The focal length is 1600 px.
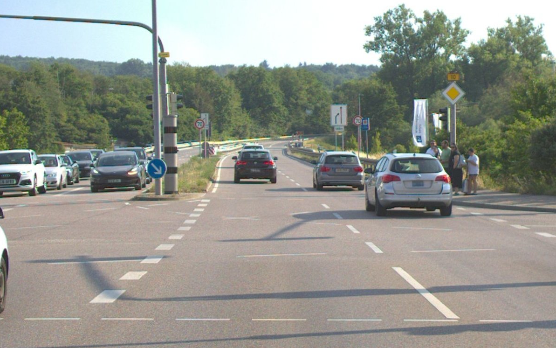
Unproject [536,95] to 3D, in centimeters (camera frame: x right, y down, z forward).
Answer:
(932, -282, 5744)

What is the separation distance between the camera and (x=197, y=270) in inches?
809

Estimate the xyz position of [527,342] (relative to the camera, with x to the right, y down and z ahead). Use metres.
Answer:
(2.04, 1.37, 13.06)

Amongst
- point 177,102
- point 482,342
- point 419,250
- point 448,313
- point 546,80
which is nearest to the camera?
point 482,342

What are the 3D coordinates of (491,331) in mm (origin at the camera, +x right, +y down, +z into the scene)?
(1858, 1361, 13889)

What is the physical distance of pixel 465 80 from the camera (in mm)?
53913

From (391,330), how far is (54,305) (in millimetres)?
3967

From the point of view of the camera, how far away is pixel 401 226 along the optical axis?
32.2 m

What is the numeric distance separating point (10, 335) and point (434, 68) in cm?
4197

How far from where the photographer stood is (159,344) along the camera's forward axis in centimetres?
1301

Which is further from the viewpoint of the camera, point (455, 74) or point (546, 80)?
point (546, 80)

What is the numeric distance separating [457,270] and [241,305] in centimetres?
532

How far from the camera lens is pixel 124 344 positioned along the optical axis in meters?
12.8

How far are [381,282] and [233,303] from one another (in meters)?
3.10

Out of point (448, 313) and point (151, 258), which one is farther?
point (151, 258)

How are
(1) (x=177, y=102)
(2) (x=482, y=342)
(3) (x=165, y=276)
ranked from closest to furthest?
(2) (x=482, y=342) → (3) (x=165, y=276) → (1) (x=177, y=102)

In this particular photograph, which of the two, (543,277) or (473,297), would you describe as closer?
(473,297)

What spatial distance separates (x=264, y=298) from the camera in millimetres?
16924

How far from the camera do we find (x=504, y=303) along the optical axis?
16.6 m

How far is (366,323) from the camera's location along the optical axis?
14.5 meters

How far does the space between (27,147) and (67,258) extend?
35761 millimetres

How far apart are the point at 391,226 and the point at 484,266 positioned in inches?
421

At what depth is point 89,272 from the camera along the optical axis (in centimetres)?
2027
